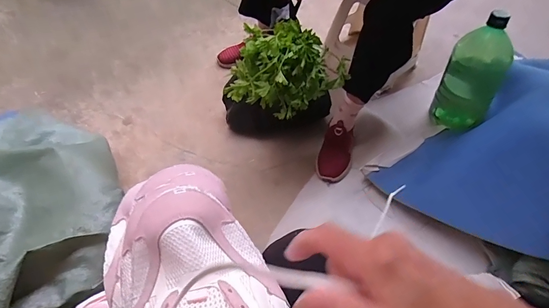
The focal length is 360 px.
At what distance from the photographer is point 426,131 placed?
1087mm

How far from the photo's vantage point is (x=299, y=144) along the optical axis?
1034mm

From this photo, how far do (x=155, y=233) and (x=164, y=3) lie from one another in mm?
1465

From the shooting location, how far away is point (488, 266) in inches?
32.72

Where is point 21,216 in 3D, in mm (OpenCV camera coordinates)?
(-494, 123, 706)

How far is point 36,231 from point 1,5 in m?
1.24

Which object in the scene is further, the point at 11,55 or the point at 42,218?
the point at 11,55

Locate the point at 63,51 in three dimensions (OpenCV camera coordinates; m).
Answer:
(-0.745, -0.363, 1.279)

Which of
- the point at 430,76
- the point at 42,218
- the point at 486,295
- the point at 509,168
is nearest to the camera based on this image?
the point at 486,295

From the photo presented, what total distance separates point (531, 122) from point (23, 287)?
1.26 metres

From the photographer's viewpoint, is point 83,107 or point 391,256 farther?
point 83,107

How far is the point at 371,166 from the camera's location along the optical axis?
38.87 inches

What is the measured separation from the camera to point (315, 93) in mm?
871

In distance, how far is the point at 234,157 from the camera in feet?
3.27

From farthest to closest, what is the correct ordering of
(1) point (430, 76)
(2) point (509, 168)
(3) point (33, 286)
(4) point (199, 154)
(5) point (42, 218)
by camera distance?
(1) point (430, 76)
(2) point (509, 168)
(4) point (199, 154)
(5) point (42, 218)
(3) point (33, 286)

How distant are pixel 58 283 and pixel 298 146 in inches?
25.54

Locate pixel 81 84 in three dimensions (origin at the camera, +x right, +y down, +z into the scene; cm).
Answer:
(-62.1, -22.3, 116.2)

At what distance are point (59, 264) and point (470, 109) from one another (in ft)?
3.77

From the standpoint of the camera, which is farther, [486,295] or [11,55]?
[11,55]

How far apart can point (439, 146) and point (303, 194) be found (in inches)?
23.82

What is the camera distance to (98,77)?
1198 millimetres

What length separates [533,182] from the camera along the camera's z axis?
1.11 metres

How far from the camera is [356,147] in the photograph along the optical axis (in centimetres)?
107.6
